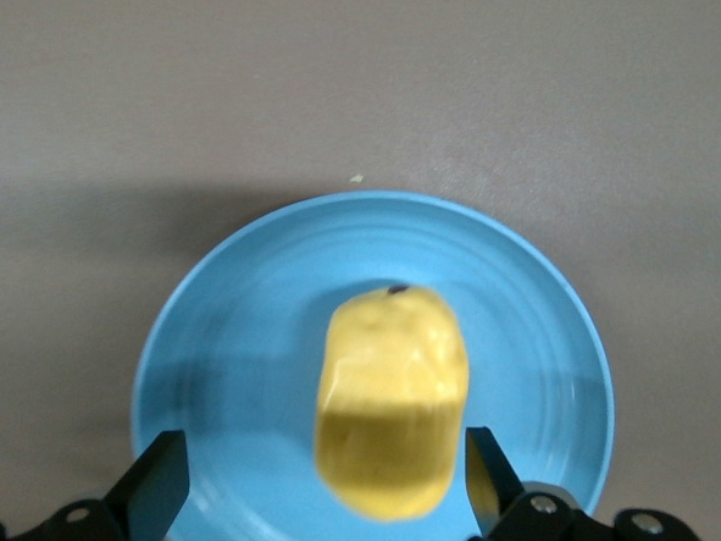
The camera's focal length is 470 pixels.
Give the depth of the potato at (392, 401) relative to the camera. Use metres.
I'd estimate 0.168 m.

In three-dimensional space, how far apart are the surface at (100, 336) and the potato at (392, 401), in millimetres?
Roughly 134 mm.

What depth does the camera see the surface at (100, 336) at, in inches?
Somewhere near 8.2 in.

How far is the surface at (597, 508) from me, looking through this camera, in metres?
I'd estimate 0.220 m.

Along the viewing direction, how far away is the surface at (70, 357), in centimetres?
The surface at (70, 357) sits about 21.0 cm away.

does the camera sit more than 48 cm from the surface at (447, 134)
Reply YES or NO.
NO

